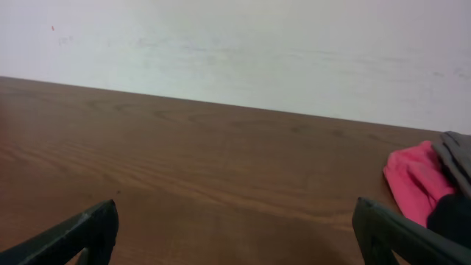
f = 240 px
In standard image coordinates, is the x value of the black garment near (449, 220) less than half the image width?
no

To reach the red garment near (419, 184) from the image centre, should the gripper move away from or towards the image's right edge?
towards

